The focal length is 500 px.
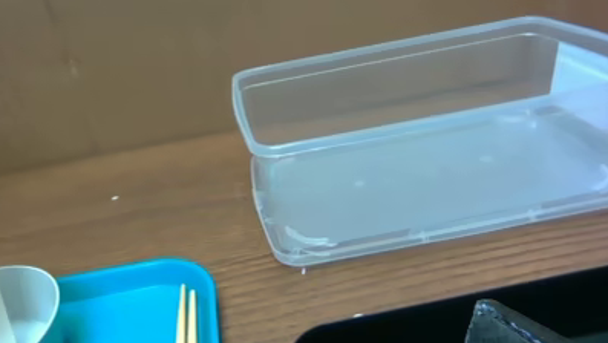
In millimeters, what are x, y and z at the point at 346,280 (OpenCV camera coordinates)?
(29, 79, 375)

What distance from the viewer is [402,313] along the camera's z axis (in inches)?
11.23

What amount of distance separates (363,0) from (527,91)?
0.201 meters

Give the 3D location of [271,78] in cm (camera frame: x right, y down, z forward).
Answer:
(-3.3, -9.1, 48.7)

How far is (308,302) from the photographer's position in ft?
1.181

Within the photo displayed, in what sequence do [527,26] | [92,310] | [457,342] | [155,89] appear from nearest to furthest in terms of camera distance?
[457,342] → [92,310] → [527,26] → [155,89]

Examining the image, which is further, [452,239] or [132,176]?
[132,176]

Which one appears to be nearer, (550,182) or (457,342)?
(457,342)

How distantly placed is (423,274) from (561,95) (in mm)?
154

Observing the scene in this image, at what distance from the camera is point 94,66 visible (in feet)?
1.837

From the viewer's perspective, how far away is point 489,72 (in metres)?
0.539

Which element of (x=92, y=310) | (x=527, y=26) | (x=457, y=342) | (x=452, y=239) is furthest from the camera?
(x=527, y=26)

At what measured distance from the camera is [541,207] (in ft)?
1.372

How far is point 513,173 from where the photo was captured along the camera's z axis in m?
0.399

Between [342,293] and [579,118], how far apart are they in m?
0.208

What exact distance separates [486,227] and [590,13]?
399 mm

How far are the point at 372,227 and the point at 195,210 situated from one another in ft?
0.581

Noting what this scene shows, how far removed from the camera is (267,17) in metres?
0.574

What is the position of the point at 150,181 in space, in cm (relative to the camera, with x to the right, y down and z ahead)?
(-17.1, 1.1, 53.9)

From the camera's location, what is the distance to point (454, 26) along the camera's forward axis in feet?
2.056

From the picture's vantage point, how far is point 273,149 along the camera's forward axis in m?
0.338

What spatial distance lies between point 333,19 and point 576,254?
1.159 feet

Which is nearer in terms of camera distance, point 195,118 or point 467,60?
point 467,60
